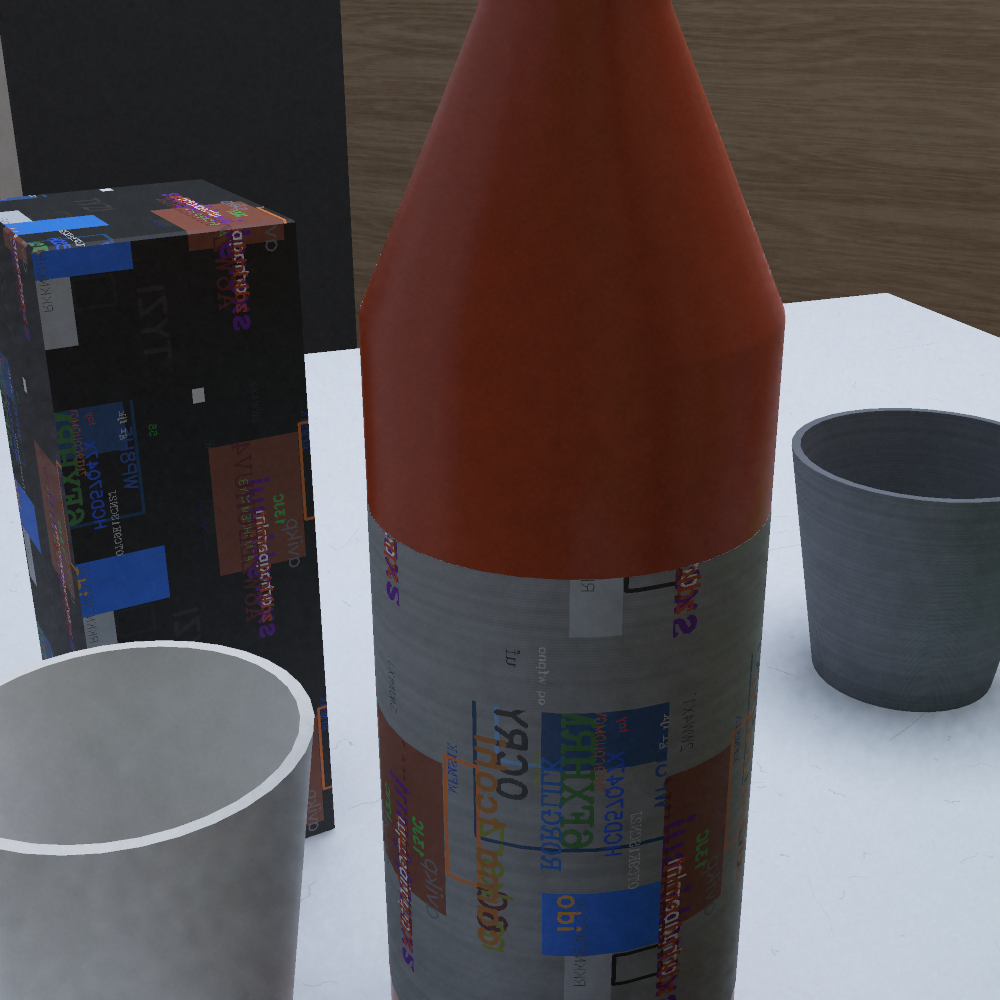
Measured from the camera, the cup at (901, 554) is 0.44m away.
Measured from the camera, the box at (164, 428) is 0.34m away.
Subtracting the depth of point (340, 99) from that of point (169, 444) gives -1.20m.
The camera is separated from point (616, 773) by 0.24m.
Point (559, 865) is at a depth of 0.25m.
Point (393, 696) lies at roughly 0.26m from the camera.
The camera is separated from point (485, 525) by 0.22m.
